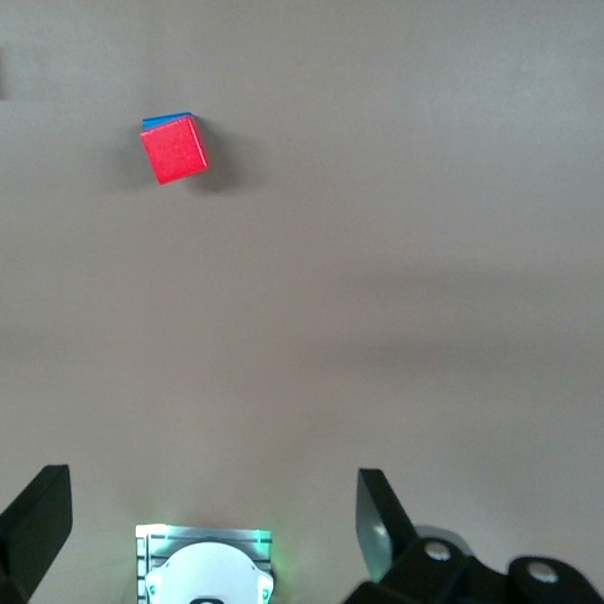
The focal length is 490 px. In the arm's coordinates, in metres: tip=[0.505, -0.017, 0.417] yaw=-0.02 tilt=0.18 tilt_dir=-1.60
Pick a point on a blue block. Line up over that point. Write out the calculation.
Blue block: pixel (170, 118)
Where the gripper would land: (237, 247)
Offset right in the image ≈ -0.063 m
Offset up in the image ≈ 0.140 m
Image right, in the arm's axes = (cos(yaw), sin(yaw)) = (cos(-0.02), sin(-0.02)) = (1.000, -0.020)
Image up, in the arm's axes = (-sin(yaw), cos(yaw)) = (0.020, 1.000)
Move = offset right · image right + offset up · image up = -0.063 · (1.000, -0.020) + 0.140 · (0.020, 1.000) = (-0.060, 0.141) m
Target = tip + move = (0.505, -0.017) + (-0.060, 0.141) = (0.445, 0.124) m
Distance to move = √((-0.060)² + 0.141²) = 0.153 m
Lined up before moving (within 0.02 m)? 0.153 ≥ 0.02, so no
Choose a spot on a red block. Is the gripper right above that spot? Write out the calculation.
Red block: pixel (175, 149)
Where the gripper would land: (237, 247)
Offset right in the image ≈ -0.056 m
Offset up in the image ≈ 0.111 m
Image right, in the arm's axes = (cos(yaw), sin(yaw)) = (cos(-0.02), sin(-0.02)) = (1.000, -0.020)
Image up, in the arm's axes = (-sin(yaw), cos(yaw)) = (0.020, 1.000)
Move = offset right · image right + offset up · image up = -0.056 · (1.000, -0.020) + 0.111 · (0.020, 1.000) = (-0.054, 0.112) m
Target = tip + move = (0.505, -0.017) + (-0.054, 0.112) = (0.451, 0.095) m
Distance to move = √((-0.054)² + 0.112²) = 0.124 m
Lined up (within 0.02 m)? 0.124 ≥ 0.02, so no
